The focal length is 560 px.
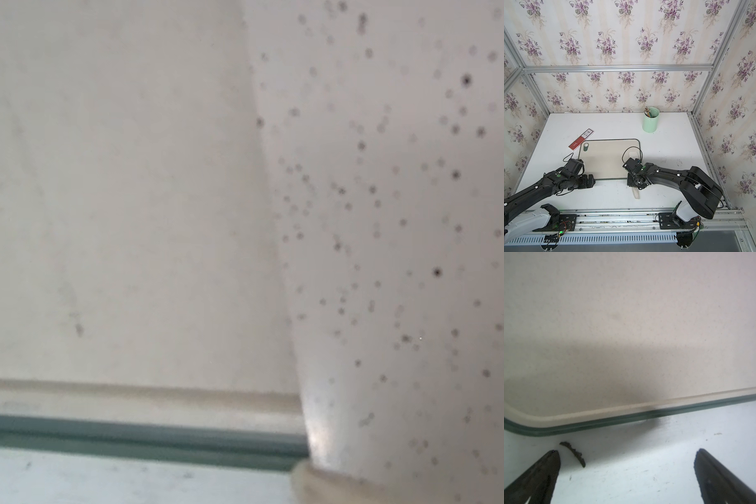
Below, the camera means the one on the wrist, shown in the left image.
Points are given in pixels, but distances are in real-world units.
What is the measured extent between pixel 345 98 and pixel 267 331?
3.7 centimetres

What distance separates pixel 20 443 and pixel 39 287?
33 millimetres

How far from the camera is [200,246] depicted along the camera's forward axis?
92 millimetres

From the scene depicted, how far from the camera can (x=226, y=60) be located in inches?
3.30

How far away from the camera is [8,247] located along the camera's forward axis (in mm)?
109

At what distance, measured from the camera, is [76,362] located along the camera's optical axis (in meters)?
0.11

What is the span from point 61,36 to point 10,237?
1.31 inches

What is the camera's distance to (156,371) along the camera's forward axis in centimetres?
10.2

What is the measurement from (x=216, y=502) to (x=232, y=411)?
0.02m

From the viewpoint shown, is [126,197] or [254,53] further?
[126,197]

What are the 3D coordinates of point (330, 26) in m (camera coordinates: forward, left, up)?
(0.070, -0.010, 0.026)

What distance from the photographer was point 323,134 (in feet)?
0.24

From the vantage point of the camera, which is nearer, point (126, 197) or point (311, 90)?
point (311, 90)

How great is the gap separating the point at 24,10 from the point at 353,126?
0.06 metres

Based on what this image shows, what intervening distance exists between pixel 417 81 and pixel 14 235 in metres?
0.07

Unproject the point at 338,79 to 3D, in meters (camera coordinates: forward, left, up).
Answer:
(0.071, -0.012, 0.020)

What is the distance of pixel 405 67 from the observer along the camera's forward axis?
0.07 m

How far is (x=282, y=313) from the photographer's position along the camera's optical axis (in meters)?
0.09

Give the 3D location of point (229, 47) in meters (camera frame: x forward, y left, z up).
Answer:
(0.083, 0.002, 0.027)

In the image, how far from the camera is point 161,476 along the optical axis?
108mm
